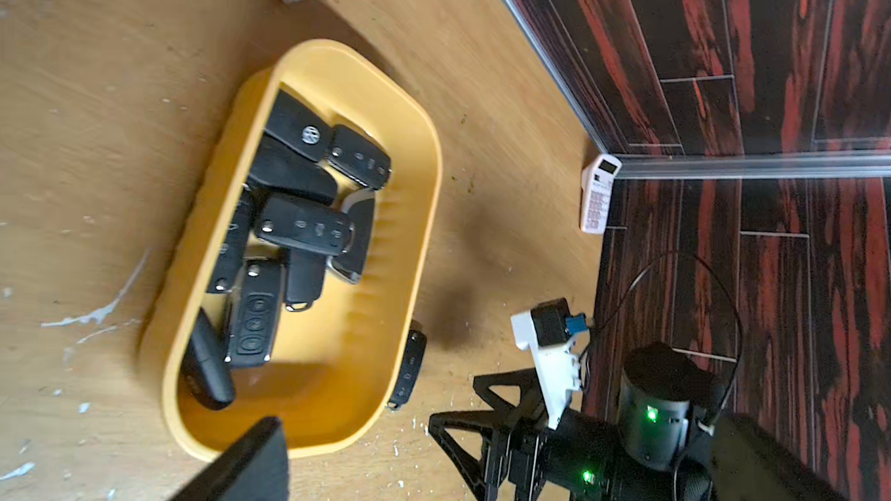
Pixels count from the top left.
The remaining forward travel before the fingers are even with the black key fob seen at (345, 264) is 24 centimetres.
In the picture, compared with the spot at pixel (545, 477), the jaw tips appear higher.
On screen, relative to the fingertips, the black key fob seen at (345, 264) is higher.
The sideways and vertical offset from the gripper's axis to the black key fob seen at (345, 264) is 12 centimetres to the left and 13 centimetres down.
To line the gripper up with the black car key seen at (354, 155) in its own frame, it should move 12 centimetres to the left and 6 centimetres down.
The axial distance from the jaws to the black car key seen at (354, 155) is 28 centimetres.
